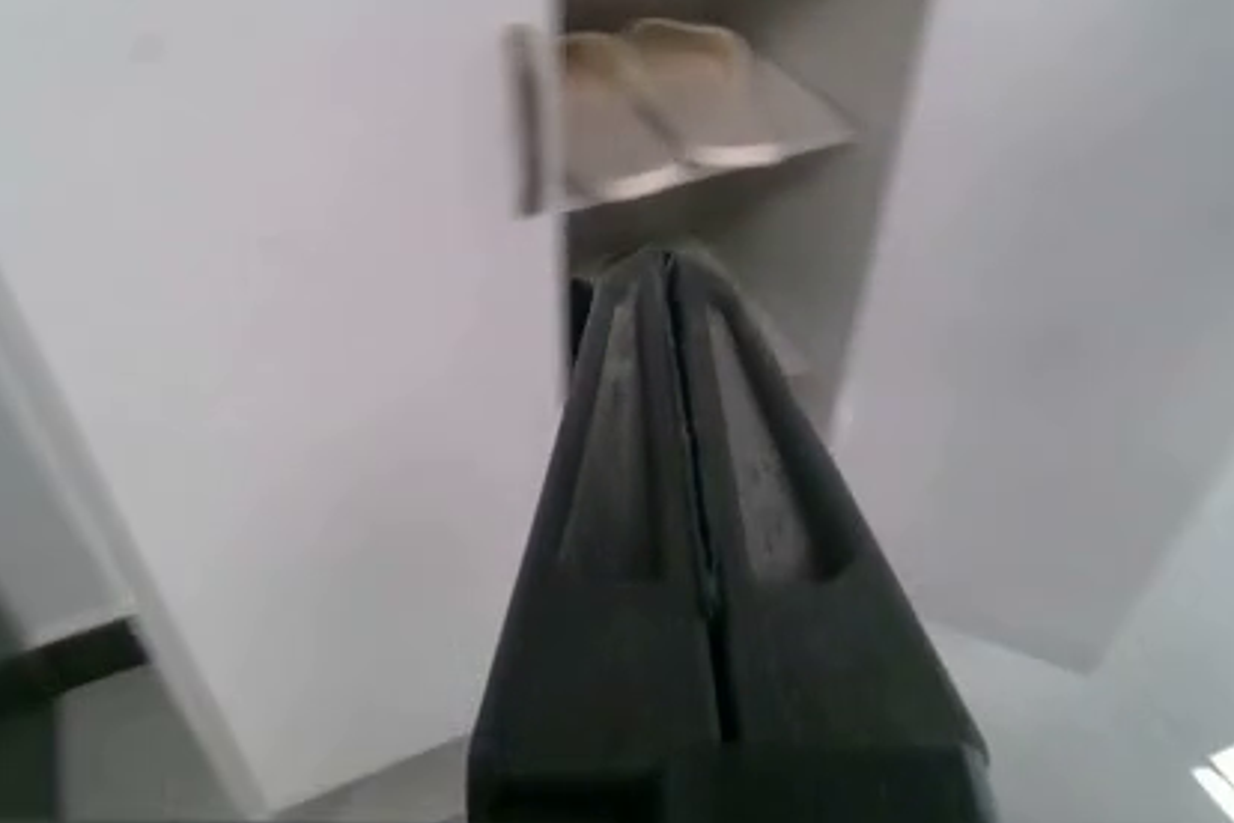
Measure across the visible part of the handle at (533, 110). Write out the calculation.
Physical size ≈ 9.0 cm
Edge pixels: (529, 24), (539, 209)
Apparent size = √((539 - 529)² + (209 - 24)²) = 185 px
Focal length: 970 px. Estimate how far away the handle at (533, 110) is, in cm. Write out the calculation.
Depth = focal length × physical size / apparent size = 970 × 9.0 / 185 = 47.2 cm
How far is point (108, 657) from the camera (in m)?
0.940
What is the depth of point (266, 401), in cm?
49.6
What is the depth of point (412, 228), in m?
0.470
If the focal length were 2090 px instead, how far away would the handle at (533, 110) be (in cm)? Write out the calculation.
Depth = focal length × physical size / apparent size = 2090 × 9.0 / 185 = 101.7 cm
